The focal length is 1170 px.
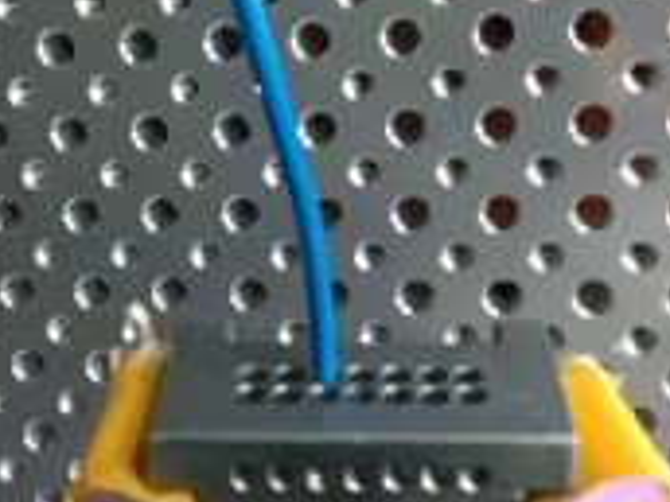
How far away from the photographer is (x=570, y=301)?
0.264 m

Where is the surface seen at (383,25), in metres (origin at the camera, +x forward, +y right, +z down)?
(0.251, 0.010, -0.049)

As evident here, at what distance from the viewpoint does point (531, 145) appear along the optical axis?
25.4cm

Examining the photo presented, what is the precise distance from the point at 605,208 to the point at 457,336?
0.150 ft

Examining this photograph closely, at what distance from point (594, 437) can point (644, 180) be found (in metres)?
0.143

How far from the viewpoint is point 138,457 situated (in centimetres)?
11.8

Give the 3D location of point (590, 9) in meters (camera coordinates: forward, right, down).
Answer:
(0.245, 0.053, -0.051)

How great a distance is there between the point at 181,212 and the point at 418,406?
168 mm

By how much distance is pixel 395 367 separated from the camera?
0.399 ft

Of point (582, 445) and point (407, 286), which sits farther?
point (407, 286)

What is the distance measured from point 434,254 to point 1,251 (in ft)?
0.351

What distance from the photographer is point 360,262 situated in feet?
0.893

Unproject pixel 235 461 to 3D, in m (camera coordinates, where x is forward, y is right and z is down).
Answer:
(0.113, -0.010, 0.020)

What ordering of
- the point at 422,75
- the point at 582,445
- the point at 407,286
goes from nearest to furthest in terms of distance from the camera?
the point at 582,445 → the point at 422,75 → the point at 407,286

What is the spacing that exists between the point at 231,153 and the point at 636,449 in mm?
166

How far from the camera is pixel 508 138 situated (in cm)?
25.7

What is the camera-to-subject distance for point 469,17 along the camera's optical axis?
247 millimetres

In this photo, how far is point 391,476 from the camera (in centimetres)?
11.4

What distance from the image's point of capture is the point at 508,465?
112 mm

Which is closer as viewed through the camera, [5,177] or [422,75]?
[422,75]

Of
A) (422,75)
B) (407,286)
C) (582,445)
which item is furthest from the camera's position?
(407,286)

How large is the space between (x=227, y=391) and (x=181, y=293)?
17.1 centimetres

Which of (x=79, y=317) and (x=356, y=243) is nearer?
(x=356, y=243)
